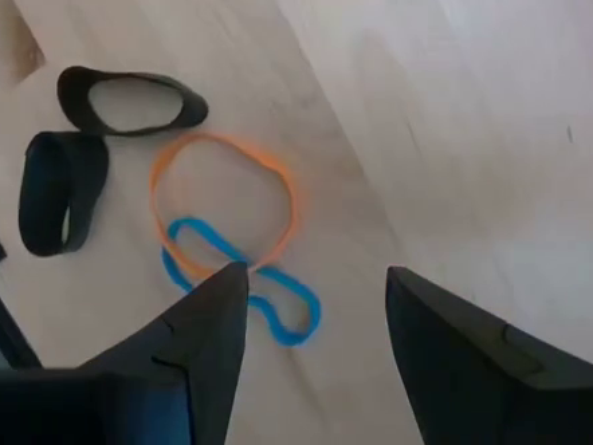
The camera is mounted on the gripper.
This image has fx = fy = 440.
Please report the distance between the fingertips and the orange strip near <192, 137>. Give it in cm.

9.0

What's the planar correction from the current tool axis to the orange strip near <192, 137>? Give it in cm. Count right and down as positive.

[-4.6, -2.1]

